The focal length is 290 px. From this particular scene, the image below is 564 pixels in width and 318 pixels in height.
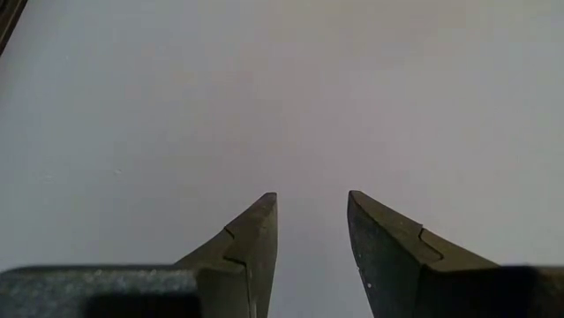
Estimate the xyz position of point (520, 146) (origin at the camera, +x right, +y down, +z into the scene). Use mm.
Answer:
(144, -8, 171)

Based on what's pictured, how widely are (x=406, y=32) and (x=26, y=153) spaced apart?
0.26 metres

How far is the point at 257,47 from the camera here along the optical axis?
0.20m

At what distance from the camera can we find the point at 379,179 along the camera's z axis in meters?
0.17

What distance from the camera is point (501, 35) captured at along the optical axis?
19.8 cm

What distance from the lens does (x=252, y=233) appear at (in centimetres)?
7.1

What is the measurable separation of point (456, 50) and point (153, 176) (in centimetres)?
21.5

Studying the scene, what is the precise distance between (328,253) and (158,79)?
0.15m

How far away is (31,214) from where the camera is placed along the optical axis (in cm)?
16.3

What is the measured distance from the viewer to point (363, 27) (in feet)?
0.66

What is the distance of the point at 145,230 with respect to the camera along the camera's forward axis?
0.16 meters

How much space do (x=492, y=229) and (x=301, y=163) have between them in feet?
0.36

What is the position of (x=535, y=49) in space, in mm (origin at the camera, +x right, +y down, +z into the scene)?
(173, -75, 194)

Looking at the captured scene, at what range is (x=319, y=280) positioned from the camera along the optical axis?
150 mm

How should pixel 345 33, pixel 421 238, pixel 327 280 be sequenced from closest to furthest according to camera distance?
1. pixel 421 238
2. pixel 327 280
3. pixel 345 33

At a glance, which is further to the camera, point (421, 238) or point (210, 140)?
point (210, 140)

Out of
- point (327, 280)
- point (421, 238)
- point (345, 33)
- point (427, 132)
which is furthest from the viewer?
point (345, 33)

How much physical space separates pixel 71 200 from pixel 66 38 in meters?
0.12

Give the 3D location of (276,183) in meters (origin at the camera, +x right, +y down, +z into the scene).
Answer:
(-0.003, 0.014, 0.166)

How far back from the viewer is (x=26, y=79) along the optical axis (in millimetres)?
193

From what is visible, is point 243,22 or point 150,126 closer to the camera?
point 150,126

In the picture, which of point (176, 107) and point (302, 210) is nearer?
point (302, 210)

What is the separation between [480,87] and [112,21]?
26.1 centimetres
